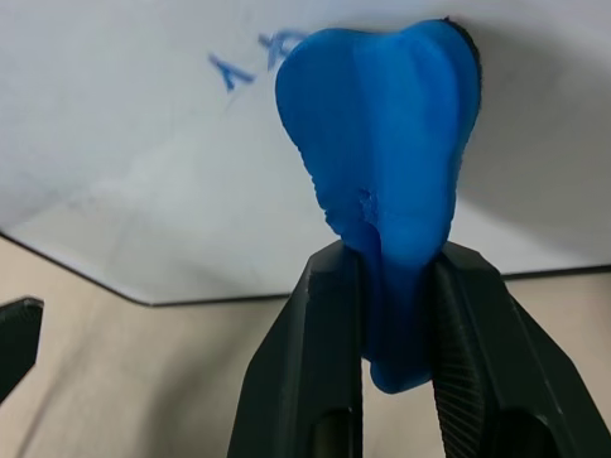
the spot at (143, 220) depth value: 7 inches
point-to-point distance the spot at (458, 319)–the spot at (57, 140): 5 inches
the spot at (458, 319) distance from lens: 3 inches
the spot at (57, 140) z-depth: 6 inches
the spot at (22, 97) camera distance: 5 inches
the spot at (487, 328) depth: 3 inches
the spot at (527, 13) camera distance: 3 inches
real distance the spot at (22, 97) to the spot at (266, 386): 4 inches
